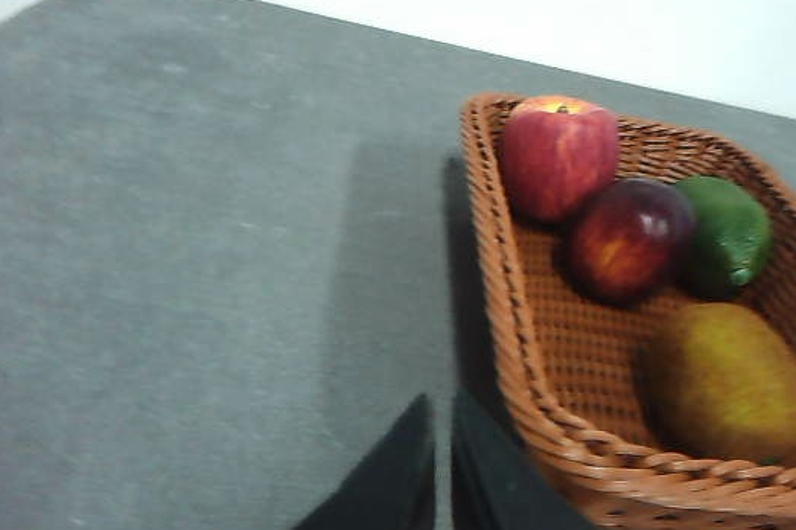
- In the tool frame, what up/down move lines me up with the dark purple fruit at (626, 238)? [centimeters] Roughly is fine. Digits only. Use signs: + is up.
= -4
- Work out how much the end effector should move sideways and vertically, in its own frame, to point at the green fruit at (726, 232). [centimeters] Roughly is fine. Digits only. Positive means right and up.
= +14, -5
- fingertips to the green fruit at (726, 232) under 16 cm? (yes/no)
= no
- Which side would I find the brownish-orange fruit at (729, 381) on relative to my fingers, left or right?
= right
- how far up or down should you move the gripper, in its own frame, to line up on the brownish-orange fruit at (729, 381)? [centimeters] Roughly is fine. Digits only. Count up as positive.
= -7
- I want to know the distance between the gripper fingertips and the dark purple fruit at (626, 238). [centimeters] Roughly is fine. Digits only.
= 23
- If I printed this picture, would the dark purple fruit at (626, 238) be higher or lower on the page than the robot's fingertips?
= higher
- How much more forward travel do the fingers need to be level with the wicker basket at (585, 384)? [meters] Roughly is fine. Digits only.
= 0.16
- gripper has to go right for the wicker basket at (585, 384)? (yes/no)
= yes
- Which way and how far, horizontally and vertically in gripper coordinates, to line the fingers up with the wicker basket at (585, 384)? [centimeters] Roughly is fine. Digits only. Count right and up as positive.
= +6, -9
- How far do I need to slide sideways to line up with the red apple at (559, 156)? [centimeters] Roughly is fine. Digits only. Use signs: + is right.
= +6
